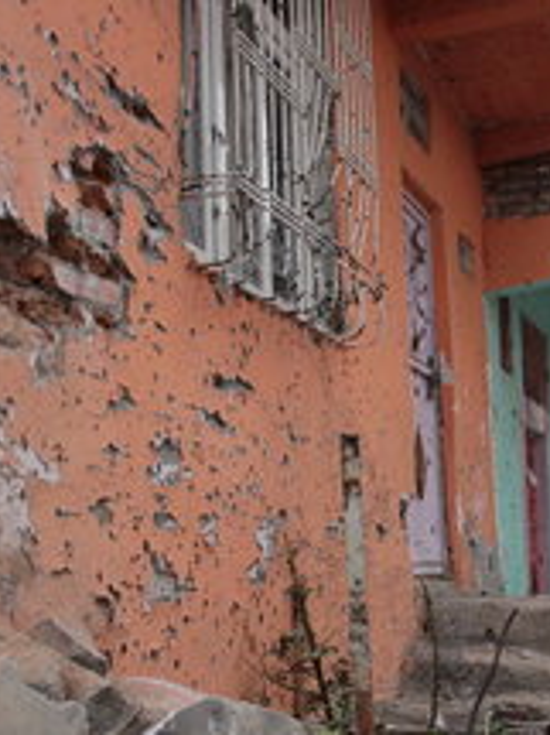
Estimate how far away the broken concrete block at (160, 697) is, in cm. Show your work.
Endpoints: (117, 679), (197, 702)
True size ≈ 19.4 cm
Size in the image = √((197 − 117)² + (702 − 679)²) = 83 px
Focal length ≈ 1320 px
Distance from the camera = focal length × true size / size in the image = 1320 × 19.4 / 83 = 308.5 cm
